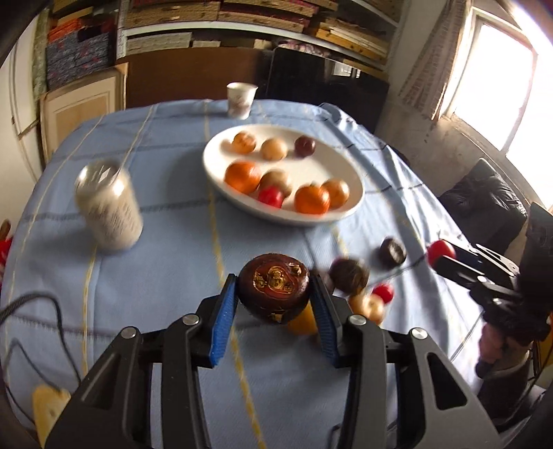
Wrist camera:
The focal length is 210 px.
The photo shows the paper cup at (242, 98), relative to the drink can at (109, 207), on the right.
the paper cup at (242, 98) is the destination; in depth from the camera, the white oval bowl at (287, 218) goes farther
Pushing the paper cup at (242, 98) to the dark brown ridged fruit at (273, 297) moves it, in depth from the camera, closer
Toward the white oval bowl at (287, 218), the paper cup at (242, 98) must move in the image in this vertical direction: down.
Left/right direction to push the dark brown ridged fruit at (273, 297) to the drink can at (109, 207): left.
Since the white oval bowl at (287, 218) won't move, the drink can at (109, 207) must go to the right in the image to meet it.
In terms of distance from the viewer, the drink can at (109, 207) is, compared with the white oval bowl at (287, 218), closer.
